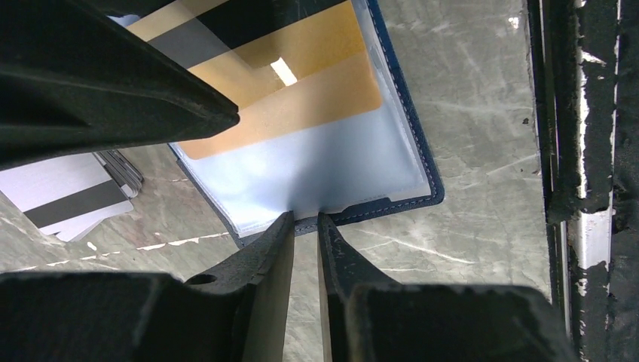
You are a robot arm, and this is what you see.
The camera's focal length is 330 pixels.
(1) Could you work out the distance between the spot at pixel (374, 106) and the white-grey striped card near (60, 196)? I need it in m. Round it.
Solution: roughly 0.18 m
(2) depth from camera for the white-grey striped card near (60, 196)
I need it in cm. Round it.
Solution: roughly 18 cm
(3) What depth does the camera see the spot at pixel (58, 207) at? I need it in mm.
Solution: roughly 183 mm
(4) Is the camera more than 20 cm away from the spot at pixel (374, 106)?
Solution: no
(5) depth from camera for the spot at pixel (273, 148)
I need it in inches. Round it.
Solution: roughly 5 in
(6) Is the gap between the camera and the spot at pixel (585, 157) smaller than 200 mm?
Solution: yes
